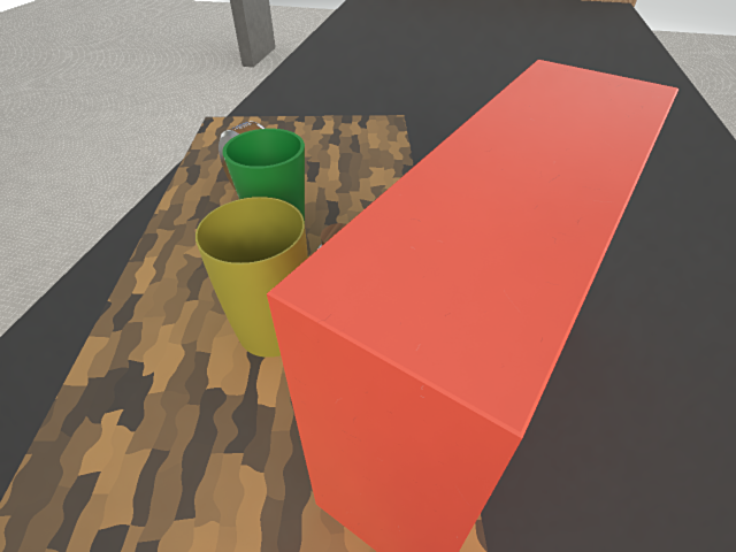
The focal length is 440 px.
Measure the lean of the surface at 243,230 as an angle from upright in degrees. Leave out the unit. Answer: 1
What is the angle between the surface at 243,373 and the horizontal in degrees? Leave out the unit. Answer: 0
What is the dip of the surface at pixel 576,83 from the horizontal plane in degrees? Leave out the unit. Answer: 0
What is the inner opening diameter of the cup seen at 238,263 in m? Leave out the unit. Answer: 0.07
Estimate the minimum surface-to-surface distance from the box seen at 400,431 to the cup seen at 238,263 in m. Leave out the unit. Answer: 0.08
